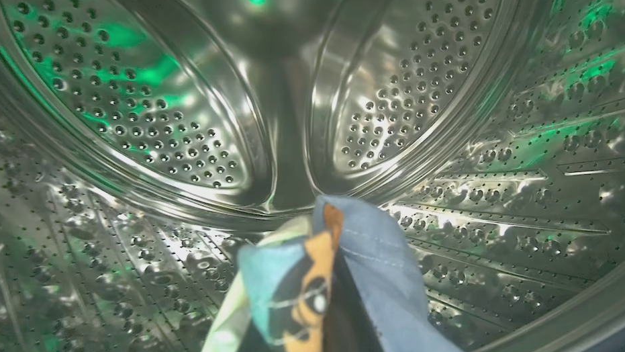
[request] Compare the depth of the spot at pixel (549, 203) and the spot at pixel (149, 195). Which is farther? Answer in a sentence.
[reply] The farther one is the spot at pixel (149, 195).
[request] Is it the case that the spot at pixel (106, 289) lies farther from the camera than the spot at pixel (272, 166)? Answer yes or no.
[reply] No.
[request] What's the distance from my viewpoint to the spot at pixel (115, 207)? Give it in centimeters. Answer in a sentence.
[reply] I'd say 34.4 cm.
